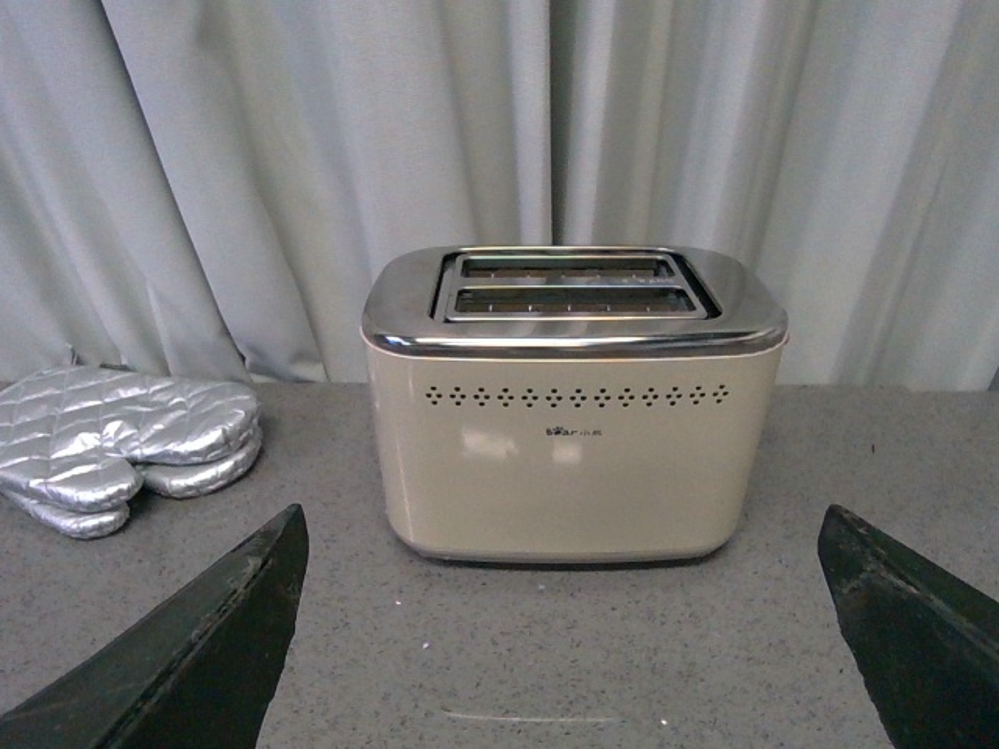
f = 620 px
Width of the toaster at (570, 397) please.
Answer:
0.229 metres
